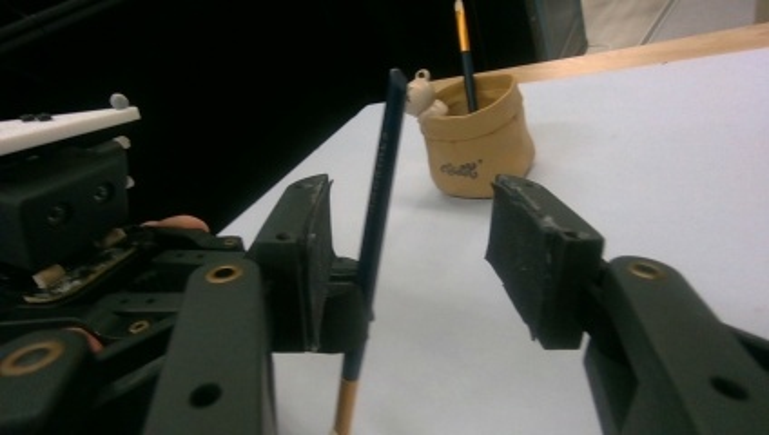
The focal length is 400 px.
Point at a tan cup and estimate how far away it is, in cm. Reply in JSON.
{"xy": [479, 144], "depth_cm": 28.2}
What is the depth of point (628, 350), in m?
0.062
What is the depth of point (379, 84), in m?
1.502
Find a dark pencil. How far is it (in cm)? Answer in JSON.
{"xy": [468, 69], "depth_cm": 31.1}
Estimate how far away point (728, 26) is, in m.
1.702
